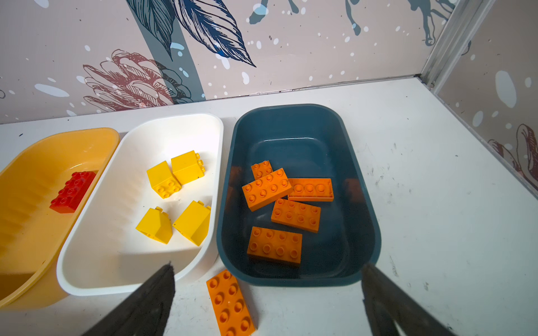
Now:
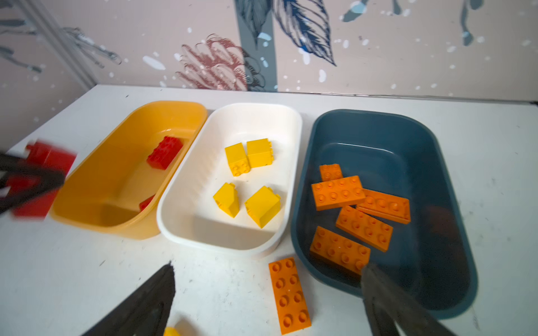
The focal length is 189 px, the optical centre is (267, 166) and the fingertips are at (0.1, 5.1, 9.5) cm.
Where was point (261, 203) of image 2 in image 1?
[191, 219]
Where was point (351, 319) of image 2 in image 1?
[294, 307]
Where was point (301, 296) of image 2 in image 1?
[242, 303]
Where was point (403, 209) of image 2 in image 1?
[327, 189]
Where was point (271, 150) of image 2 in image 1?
[199, 161]
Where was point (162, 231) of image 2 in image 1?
[65, 289]
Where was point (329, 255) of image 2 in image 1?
[265, 253]
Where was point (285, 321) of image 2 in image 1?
[228, 335]
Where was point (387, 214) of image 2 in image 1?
[315, 196]
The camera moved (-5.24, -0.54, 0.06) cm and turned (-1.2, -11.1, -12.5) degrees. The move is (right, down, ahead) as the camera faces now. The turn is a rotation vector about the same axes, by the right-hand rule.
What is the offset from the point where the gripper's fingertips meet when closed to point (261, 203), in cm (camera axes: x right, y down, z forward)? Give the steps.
Match in image 1: (191, 219)
Lens distortion: small
Corrected for the turn = (191, 219) rotated by (1.2, 11.1, 12.5) degrees = (223, 199)
Shift in x = 223 − 261 = -38 px
Pixels from centre = 223 − 267 = -44 px
Depth = (focal length × move right − pixels from centre × move ahead) / shift = (189 × (-5.24) − (-44) × 0.06) / (-38) = (-990.36 − (-2.64)) / (-38) = -987.72 / (-38) = 26.0 cm
Right of the camera ≈ -0.8 cm
Down from the camera ≈ 4.7 cm
From the fingertips = (right, down, depth) − fingertips = (-0.8, 4.7, 26.0) − (0.1, 5.1, 9.5) = (-0.9, -0.4, 16.5) cm
If I closed now, would that point be between the fingertips? no
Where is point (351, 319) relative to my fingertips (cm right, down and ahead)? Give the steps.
Match in image 1: (294, 307)
Lens distortion: small
Corrected for the turn = (294, 307) rotated by (1.2, 11.1, 12.5) degrees = (300, 312)
Shift in x = 300 − 351 = -51 px
Pixels from centre = 300 − 267 = 33 px
Depth = (focal length × move right − pixels from centre × move ahead) / shift = (189 × (-5.24) − 33 × 0.06) / (-51) = (-990.36 − 1.98) / (-51) = -992.34 / (-51) = 19.5 cm
Right of the camera ≈ 8.7 cm
Down from the camera ≈ 14.8 cm
From the fingertips = (right, down, depth) − fingertips = (8.7, 14.8, 19.5) − (0.1, 5.1, 9.5) = (8.6, 9.7, 10.0) cm
If I closed now, would that point be between the fingertips? no
